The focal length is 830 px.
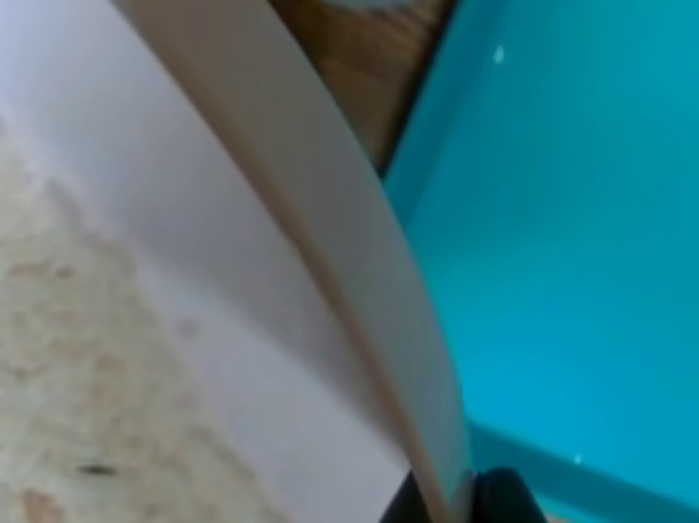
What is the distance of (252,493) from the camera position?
5.12 inches

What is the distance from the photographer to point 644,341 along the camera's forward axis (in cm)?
28.6

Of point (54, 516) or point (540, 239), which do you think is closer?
point (54, 516)

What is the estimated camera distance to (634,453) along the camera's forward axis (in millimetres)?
303

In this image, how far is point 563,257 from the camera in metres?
0.278

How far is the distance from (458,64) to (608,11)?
0.163ft

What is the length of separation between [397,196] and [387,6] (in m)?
0.061

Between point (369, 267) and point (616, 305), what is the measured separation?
0.729 ft

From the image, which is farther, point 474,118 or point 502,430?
point 502,430

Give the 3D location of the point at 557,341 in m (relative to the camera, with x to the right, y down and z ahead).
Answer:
(0.075, 0.029, 0.290)

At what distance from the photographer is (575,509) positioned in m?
0.305

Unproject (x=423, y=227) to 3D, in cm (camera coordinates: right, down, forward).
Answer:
(2.6, -1.2, 28.0)

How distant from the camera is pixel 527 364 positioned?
295 mm

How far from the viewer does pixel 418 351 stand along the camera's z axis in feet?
0.275

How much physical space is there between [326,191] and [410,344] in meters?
0.017

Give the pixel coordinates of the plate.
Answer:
(34,133)

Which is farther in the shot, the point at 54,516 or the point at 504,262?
the point at 504,262

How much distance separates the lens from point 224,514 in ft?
0.440
